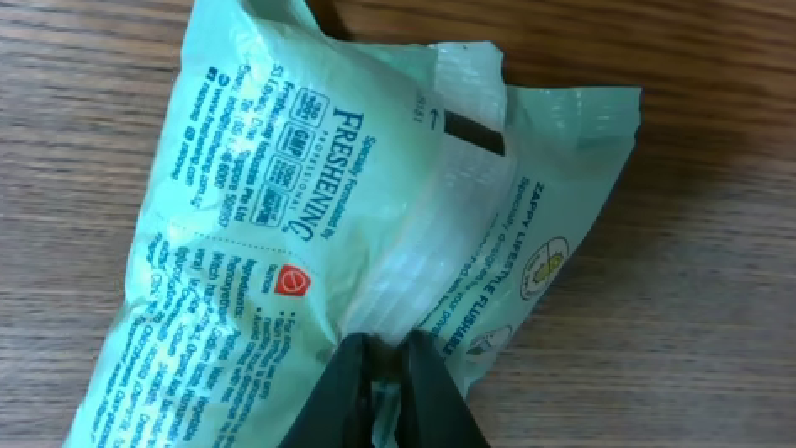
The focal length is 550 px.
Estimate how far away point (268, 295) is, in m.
0.083
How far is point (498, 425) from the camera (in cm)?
12.9
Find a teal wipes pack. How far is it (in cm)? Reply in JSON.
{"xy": [379, 187], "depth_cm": 7.8}
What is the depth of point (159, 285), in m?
0.082
